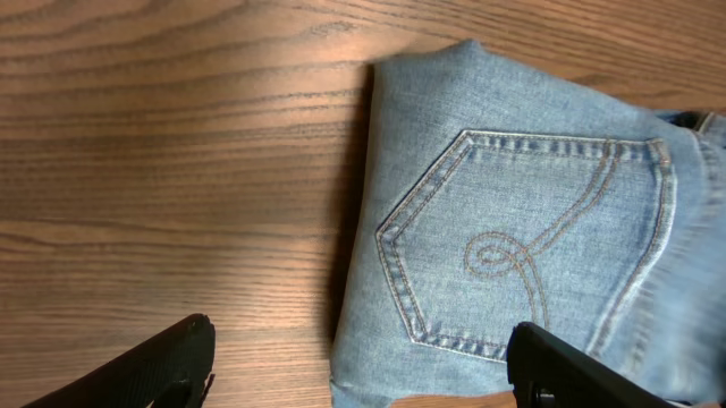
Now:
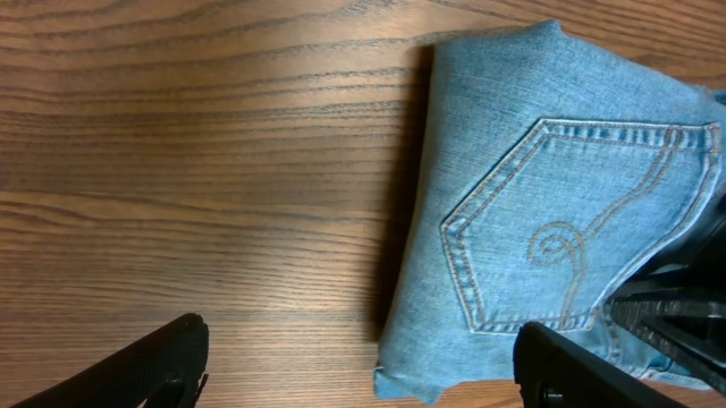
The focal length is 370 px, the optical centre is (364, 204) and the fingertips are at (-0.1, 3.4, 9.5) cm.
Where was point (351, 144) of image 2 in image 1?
[315, 163]
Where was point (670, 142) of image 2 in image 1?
[610, 154]
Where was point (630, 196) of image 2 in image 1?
[577, 208]
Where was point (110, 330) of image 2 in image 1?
[69, 358]
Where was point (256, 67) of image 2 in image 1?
[219, 89]
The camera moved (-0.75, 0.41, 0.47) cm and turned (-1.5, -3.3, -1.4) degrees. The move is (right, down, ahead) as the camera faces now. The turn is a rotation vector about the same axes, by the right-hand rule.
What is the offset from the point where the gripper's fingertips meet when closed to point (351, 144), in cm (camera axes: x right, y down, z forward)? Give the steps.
In image 1: (315, 163)
Lens distortion: small
Without the rotation = (315, 163) rotated by (1.5, 3.3, 1.4) degrees = (338, 153)
Parallax in x = 338 - 351 = -13 px
Pixels from centre = 338 - 364 = -26 px
Depth = (focal length * move right - pixels from centre * move ahead) / parallax = (370 * (-0.75) - (-26) * 0.47) / (-13) = (-277.5 - (-12.22)) / (-13) = -265.28 / (-13) = 20.4 cm
Right of the camera = (x - centre x) * depth / focal length = (351 - 364) * 20.4 / 370 = -0.7 cm
Down from the camera = (y - centre y) * depth / focal length = (144 - 204) * 20.4 / 370 = -3.3 cm
From the fingertips = (right, down, depth) - fingertips = (-0.7, -3.3, 20.4) - (-0.1, 3.4, 9.5) = (-0.6, -6.7, 10.9) cm
Is that point where the fingertips would close? no
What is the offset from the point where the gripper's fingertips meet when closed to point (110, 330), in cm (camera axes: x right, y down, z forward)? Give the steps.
In image 1: (69, 358)
Lens distortion: small
Without the rotation = (69, 358) rotated by (1.5, 3.3, 1.4) degrees = (102, 334)
Parallax in x = 102 - 110 = -8 px, too small to triangulate
Estimated depth: about 22.1 cm
Right of the camera: about -15.4 cm
Down from the camera: about 7.6 cm
From the fingertips = (right, down, depth) - fingertips = (-15.4, 7.6, 22.1) - (-0.1, 3.4, 9.5) = (-15.3, 4.2, 12.6) cm
Is that point where the fingertips would close? no
